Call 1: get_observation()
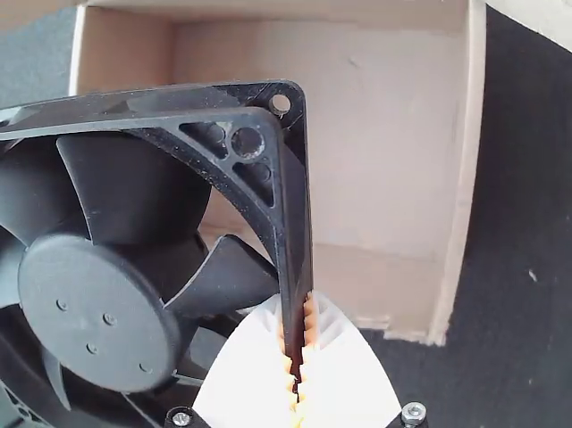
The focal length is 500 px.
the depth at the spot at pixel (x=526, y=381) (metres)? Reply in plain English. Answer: Roughly 0.254 m from the viewpoint.
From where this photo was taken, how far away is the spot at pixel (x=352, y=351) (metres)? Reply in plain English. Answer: 0.120 m or so.
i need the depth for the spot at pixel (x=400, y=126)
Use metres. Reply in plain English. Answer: That's 0.249 m.
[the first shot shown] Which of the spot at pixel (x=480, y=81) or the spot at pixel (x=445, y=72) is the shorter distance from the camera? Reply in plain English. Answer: The spot at pixel (x=480, y=81) is closer.
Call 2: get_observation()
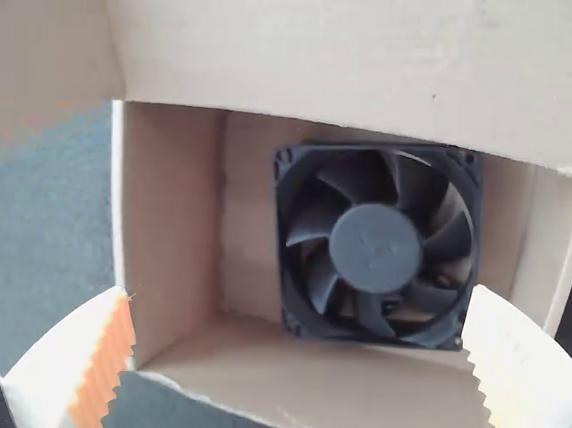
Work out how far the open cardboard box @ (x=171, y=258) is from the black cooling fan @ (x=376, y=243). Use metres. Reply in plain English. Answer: I get 0.096 m.
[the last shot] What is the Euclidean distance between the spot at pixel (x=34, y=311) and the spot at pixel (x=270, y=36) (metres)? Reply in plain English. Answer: About 0.336 m.
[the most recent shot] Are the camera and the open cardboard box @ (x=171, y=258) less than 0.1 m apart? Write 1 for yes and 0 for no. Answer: 0
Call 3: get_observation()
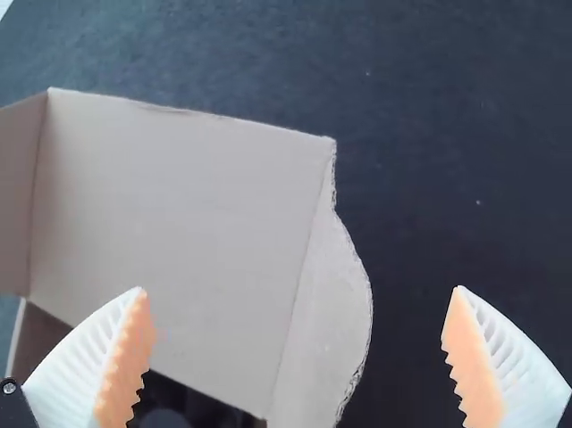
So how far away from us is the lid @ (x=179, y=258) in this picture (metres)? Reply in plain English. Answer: Around 0.211 m.
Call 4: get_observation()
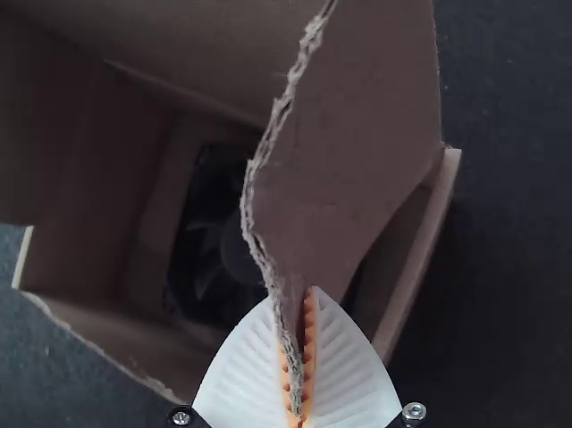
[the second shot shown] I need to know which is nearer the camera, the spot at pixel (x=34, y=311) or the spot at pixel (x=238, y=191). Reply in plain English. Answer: The spot at pixel (x=238, y=191), by the look of it.
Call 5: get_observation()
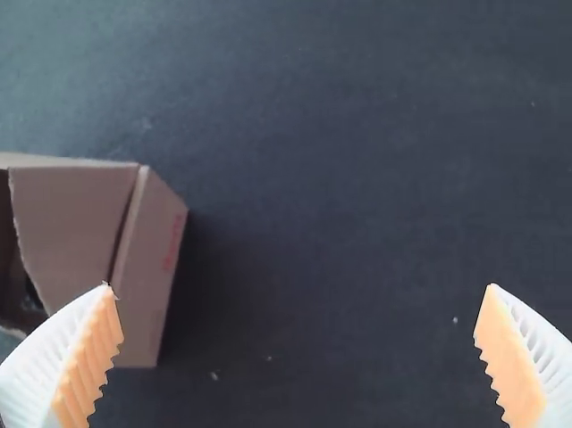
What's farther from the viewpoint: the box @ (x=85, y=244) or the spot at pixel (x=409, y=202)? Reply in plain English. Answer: The spot at pixel (x=409, y=202) is more distant.
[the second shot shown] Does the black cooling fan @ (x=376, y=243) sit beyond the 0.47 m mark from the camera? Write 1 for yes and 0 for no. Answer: 0
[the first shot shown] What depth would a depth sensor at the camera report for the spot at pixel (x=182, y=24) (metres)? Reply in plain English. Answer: 0.267 m or so.
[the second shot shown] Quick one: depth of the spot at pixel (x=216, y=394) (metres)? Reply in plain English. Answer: Depth: 0.208 m.
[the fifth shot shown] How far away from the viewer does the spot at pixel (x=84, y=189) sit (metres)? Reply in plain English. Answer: That's 0.242 m.
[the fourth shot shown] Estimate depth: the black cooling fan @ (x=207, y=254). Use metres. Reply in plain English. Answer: Approximately 0.254 m.
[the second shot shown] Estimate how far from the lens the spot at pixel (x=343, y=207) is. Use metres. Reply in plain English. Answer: That's 0.225 m.
